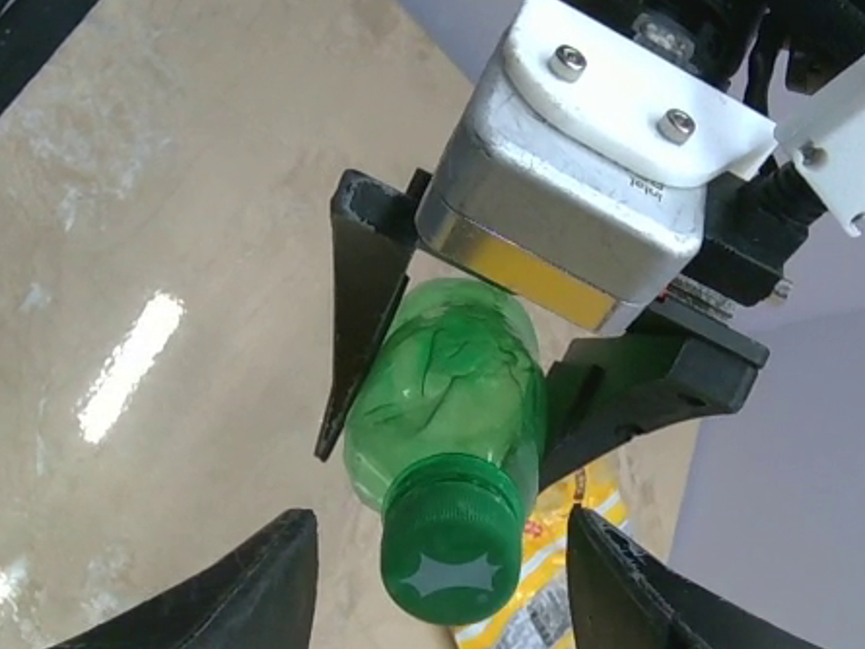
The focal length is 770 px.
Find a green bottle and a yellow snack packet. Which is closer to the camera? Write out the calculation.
Green bottle: at (451, 395), depth ~ 19.8 cm
Yellow snack packet: at (539, 609), depth ~ 65.6 cm
Depths: 19.8 < 65.6
Closer to the camera: green bottle
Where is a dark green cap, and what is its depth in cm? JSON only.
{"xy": [453, 554], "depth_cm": 15.7}
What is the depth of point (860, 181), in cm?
11.6
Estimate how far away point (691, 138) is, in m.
0.121
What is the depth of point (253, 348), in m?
0.530
